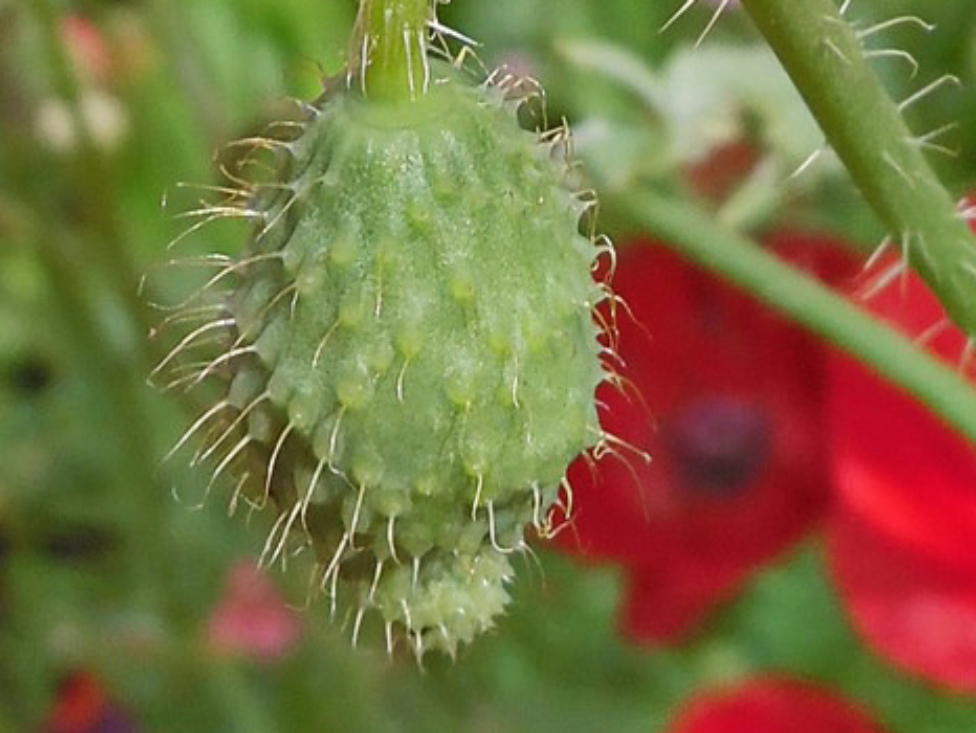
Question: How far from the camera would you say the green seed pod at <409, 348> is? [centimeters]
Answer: about 12.8 centimeters

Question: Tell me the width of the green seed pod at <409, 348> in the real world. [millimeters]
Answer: about 14 millimeters

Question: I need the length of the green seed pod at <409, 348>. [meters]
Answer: about 0.021 meters

